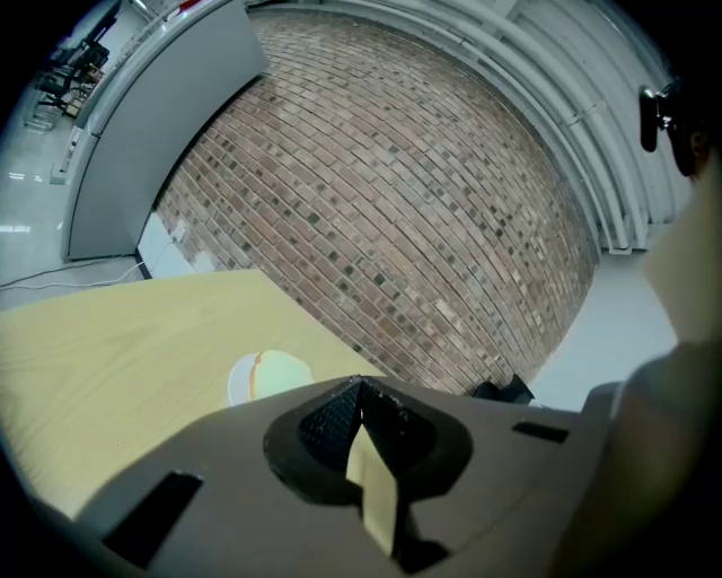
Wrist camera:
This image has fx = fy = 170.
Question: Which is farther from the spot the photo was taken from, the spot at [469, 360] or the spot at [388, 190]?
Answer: spot at [469, 360]

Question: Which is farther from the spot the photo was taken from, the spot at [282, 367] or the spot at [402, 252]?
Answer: spot at [402, 252]

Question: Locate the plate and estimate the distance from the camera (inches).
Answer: [235, 381], 7.3 in

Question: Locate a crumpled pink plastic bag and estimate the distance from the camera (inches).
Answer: no crumpled pink plastic bag in this image

